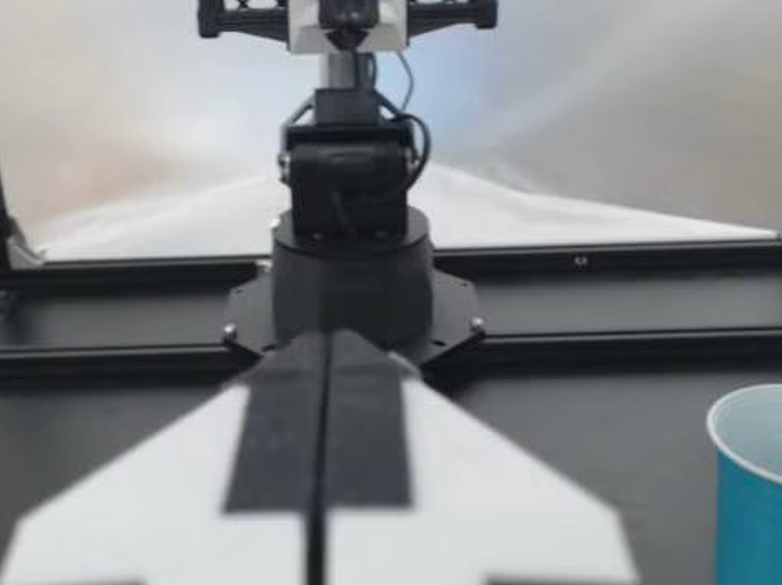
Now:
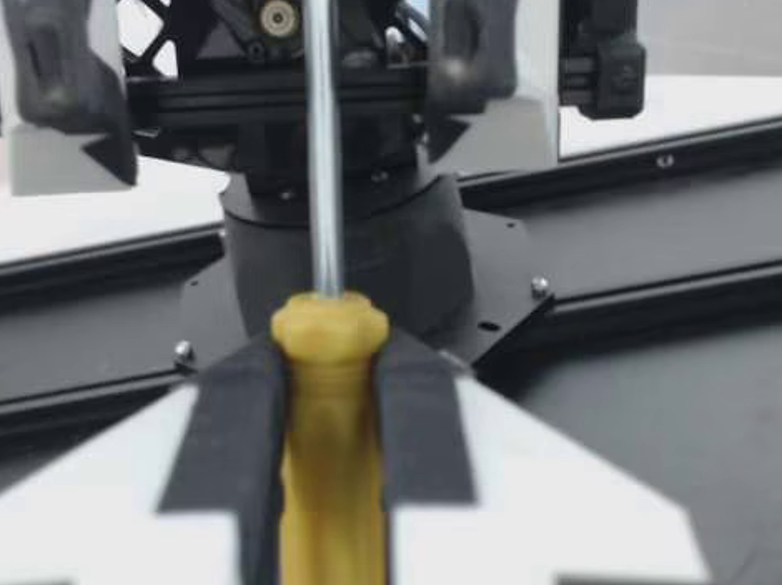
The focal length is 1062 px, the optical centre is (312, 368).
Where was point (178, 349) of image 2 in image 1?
[227, 329]
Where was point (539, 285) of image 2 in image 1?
[476, 322]
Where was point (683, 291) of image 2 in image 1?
[570, 341]
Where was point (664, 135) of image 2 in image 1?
[583, 243]
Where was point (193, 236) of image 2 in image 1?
[235, 262]
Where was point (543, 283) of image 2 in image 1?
[478, 321]
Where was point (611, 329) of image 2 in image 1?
[520, 360]
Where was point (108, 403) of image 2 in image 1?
[172, 358]
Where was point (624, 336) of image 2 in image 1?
[528, 365]
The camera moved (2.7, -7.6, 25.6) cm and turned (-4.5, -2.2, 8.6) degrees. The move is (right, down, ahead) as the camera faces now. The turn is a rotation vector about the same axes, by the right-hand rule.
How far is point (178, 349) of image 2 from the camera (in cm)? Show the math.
Same point in image 1: (227, 329)
Lens distortion: small
Corrected for the turn = (227, 329) rotated by (4.5, 2.2, -8.6) degrees = (256, 256)
Shift in y = 256 - 349 = -93 px
Pixels from centre = 256 - 368 = -112 px
Depth = (focal length * move down - pixels from centre * move ahead) / shift = (1062 * (-7.6) - (-112) * 25.6) / (-93) = (-8071.2 - (-2867.2)) / (-93) = -5204 / (-93) = 56.0 cm
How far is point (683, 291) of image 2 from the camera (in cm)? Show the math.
Same point in image 1: (570, 341)
Lens distortion: small
Corrected for the turn = (570, 341) rotated by (4.5, 2.2, -8.6) degrees = (602, 215)
Shift in x = 602 - 683 = -81 px
Pixels from centre = 602 - 312 = 290 px
Depth = (focal length * move right - pixels from centre * move ahead) / shift = (1062 * 2.7 - 290 * 25.6) / (-81) = (2867.4 - 7424) / (-81) = -4556.6 / (-81) = 56.3 cm
